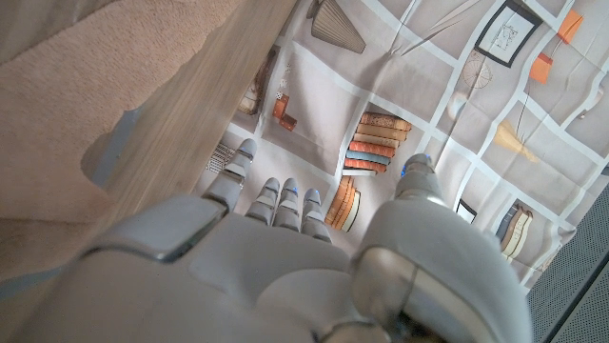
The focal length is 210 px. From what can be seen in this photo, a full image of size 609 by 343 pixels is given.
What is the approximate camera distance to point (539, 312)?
100.7 cm

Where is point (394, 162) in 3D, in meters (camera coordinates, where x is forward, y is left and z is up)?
(0.476, -0.193, 0.034)

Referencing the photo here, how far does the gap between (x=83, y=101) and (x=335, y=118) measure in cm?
39.6

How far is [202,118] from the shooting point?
31.7 cm

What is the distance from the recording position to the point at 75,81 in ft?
0.434

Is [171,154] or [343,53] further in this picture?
[343,53]

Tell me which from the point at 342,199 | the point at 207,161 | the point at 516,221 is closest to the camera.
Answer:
the point at 207,161

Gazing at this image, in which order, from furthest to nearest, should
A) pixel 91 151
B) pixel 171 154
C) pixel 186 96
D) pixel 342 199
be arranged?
pixel 342 199 > pixel 171 154 > pixel 186 96 > pixel 91 151

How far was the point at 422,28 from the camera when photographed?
45.7cm

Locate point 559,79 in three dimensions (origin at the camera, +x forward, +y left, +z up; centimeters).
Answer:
(48.2, -56.9, 20.8)

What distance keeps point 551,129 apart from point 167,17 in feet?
2.496

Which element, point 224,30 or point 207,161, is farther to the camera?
point 207,161

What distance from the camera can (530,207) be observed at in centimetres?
54.1

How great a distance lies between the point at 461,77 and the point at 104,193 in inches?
24.15

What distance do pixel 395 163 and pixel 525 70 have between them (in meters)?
0.349

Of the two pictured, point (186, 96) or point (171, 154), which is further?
point (171, 154)

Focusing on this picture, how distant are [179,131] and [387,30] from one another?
44.8cm

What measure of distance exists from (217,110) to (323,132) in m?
0.216

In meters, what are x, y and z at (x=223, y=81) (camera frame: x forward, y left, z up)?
(0.315, 0.127, 0.134)

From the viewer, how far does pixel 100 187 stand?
0.652 ft

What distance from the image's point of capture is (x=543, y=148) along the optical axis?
1.669 ft

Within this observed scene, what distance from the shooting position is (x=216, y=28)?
23.3 centimetres

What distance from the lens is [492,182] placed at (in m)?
0.514
